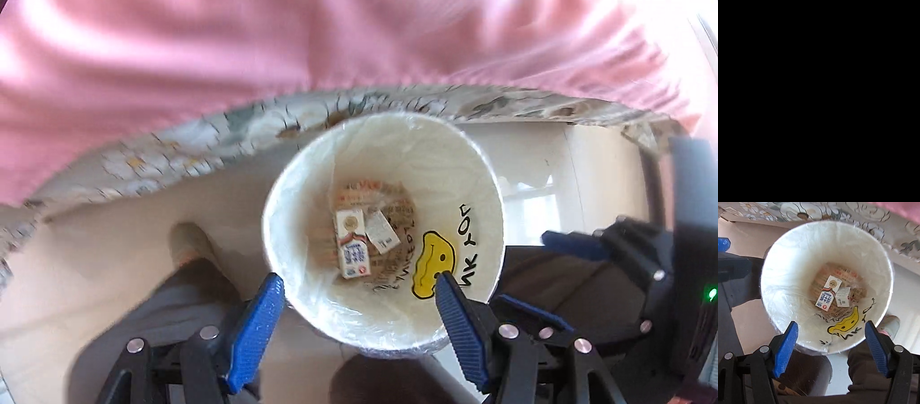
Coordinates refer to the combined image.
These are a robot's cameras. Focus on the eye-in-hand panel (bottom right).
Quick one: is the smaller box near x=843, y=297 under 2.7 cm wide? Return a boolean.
false
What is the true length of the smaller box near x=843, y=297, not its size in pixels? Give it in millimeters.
~67 mm
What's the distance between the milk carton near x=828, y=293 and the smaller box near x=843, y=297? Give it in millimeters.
~56 mm
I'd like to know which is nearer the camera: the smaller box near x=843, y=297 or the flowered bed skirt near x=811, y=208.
the flowered bed skirt
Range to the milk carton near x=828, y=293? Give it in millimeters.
~451 mm
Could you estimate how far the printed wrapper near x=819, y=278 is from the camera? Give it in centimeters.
~46.4 cm
